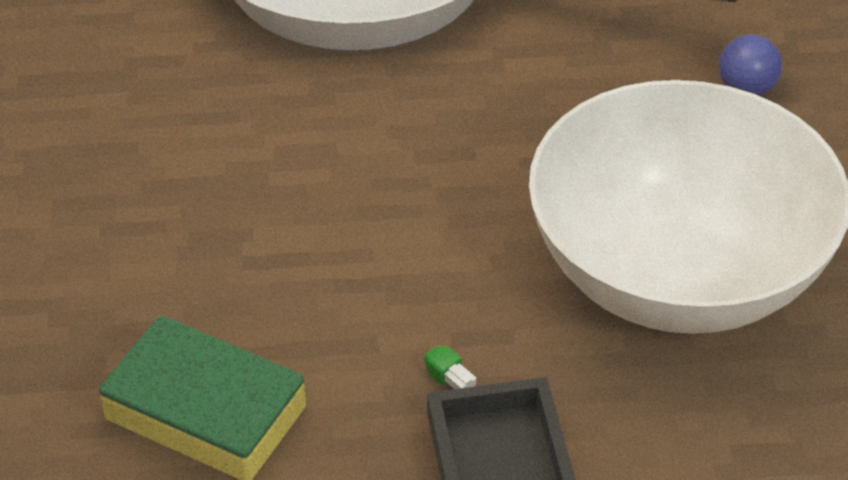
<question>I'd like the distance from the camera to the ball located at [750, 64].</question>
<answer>~1.27 m</answer>
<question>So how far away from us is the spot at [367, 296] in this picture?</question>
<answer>~1.17 m</answer>
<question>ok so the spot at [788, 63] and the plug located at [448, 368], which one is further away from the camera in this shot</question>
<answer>the spot at [788, 63]</answer>
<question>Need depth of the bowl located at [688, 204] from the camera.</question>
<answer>~1.22 m</answer>
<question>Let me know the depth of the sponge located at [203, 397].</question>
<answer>~1.08 m</answer>
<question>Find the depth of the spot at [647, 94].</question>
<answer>~1.20 m</answer>
